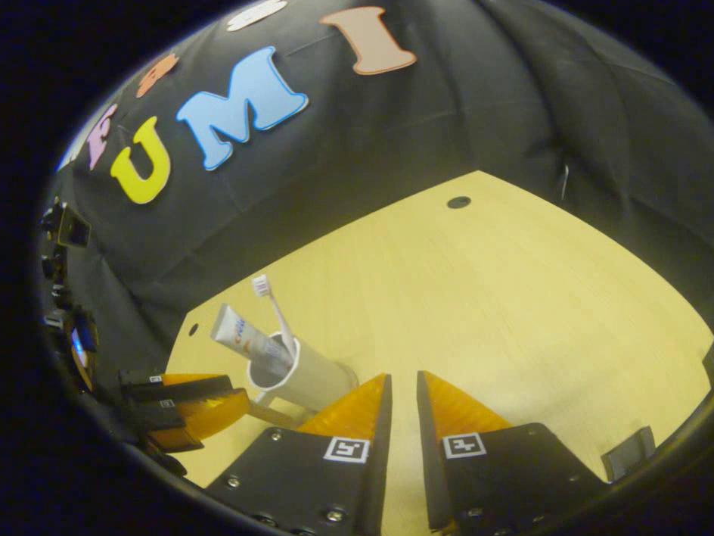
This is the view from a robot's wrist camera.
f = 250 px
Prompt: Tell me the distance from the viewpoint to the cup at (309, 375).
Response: 8.1 in

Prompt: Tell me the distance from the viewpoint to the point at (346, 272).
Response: 18.3 in

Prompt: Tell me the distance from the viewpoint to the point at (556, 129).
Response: 14.5 in

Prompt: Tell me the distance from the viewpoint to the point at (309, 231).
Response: 26.0 in

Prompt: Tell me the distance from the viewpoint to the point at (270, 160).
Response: 20.6 in

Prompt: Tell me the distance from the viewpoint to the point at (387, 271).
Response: 16.1 in

